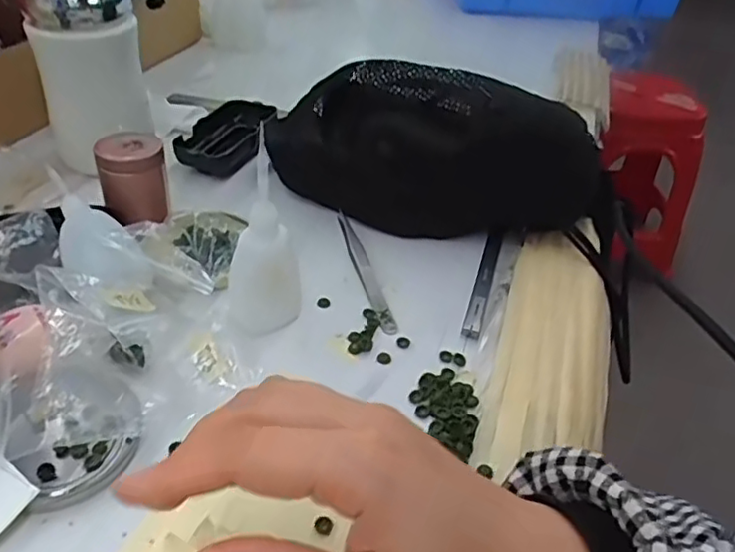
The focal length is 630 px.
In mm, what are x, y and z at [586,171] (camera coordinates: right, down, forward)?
(162, -77, 465)

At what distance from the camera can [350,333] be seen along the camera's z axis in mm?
387

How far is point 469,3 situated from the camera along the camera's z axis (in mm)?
1071

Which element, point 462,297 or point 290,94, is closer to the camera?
point 462,297

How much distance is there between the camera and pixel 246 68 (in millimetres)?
784

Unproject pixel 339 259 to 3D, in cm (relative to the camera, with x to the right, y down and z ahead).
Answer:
(-2.0, -1.2, 44.3)

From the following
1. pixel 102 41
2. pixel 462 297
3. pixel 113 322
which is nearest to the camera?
pixel 113 322

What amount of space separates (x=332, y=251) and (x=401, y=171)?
76 millimetres

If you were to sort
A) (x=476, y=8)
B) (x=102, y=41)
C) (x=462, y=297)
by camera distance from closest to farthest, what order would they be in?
(x=462, y=297) → (x=102, y=41) → (x=476, y=8)

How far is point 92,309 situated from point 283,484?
0.593ft

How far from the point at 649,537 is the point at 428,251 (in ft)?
0.909

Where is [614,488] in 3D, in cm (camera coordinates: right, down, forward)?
(9.0, 7.8, 22.9)

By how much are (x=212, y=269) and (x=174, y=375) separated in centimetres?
8.2

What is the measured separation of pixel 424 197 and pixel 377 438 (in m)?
0.286

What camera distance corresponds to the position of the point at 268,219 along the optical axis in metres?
0.351

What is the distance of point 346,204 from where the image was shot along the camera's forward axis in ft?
1.558

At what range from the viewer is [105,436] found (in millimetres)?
313

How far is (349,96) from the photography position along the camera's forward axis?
49.5 cm

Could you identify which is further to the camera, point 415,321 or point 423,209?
point 423,209

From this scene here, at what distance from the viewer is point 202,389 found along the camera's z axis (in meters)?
0.336

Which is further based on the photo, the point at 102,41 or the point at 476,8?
the point at 476,8

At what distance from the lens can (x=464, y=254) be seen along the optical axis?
452mm

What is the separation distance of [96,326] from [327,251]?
0.590ft
